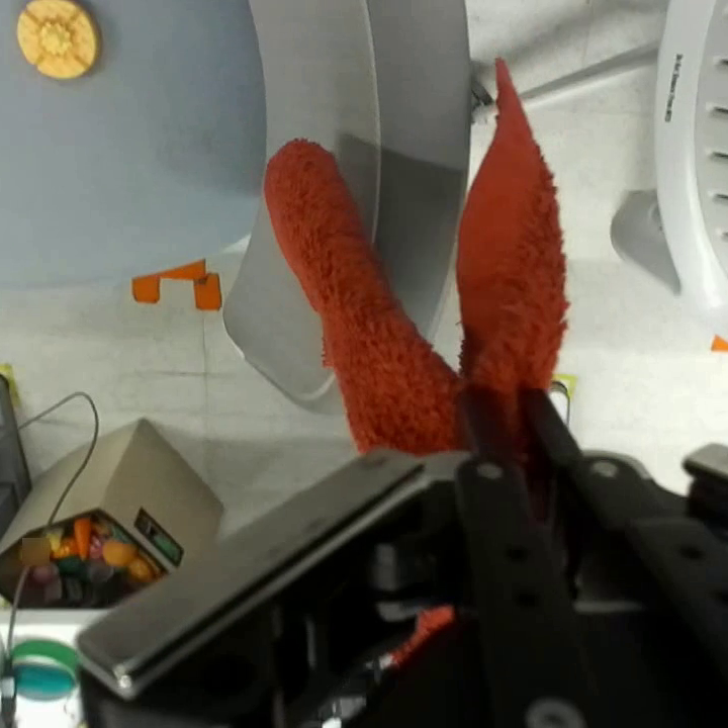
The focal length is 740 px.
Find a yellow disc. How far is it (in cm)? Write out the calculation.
Position in the image: (74, 43)
Endpoints: (18, 39), (97, 39)
Apparent size = 97 - 18 = 79 px
True size ≈ 7.2 cm
Distance = focal length · true size / apparent size = 740 · 7.2 / 79 = 67.4 cm
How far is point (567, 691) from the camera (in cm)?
7.0
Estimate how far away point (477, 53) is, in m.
1.152
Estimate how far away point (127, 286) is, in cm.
131.0
